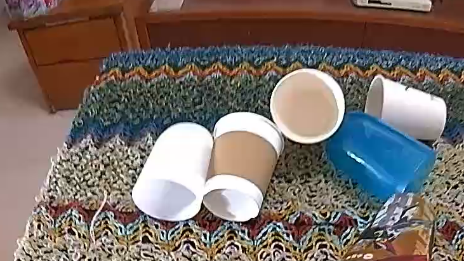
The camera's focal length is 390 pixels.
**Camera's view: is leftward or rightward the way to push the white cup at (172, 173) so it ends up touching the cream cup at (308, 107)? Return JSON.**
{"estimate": "rightward"}

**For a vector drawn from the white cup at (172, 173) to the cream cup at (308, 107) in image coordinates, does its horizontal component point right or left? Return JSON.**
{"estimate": "right"}

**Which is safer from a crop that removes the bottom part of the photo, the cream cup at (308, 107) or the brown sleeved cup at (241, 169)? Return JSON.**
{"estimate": "the cream cup"}

